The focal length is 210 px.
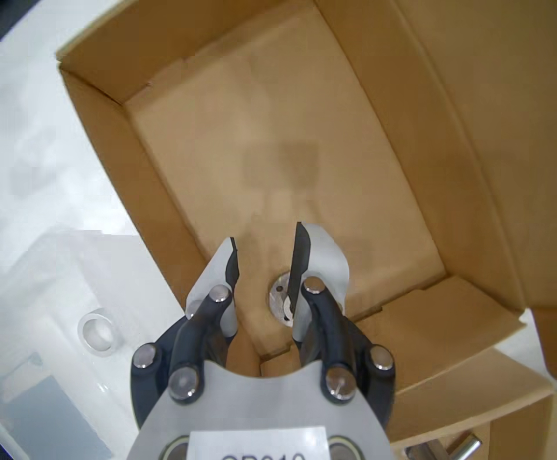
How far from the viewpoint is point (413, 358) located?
0.501ft

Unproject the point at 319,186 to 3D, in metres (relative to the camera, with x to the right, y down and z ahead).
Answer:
(0.044, -0.037, 0.197)

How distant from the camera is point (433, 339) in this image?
0.513 feet

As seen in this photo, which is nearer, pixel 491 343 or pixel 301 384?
pixel 301 384

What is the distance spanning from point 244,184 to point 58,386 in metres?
0.34

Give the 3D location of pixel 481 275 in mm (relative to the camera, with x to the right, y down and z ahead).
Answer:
(164, 39, 154)

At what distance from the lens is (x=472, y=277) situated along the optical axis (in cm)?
16.6

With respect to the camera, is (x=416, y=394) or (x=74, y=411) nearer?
(x=416, y=394)

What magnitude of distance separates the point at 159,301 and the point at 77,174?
160 mm

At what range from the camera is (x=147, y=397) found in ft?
0.19

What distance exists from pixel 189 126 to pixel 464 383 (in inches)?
13.89

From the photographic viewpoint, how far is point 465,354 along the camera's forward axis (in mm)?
138

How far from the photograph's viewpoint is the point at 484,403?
0.15 m

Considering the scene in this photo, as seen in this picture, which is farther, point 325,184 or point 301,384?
point 325,184

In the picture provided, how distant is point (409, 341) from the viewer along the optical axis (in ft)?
0.54

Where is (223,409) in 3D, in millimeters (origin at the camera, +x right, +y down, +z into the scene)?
(-13, 46, 51)

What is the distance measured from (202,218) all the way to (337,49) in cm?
20.2

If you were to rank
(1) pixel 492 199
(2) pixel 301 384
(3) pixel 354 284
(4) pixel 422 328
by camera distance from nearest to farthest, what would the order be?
(2) pixel 301 384 → (1) pixel 492 199 → (4) pixel 422 328 → (3) pixel 354 284

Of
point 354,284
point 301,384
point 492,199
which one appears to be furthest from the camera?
point 354,284

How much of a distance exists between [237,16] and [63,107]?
0.677ft

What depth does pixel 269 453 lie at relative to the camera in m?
0.04

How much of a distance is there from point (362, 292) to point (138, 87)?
287 millimetres

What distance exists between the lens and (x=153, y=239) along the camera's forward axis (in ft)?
0.50
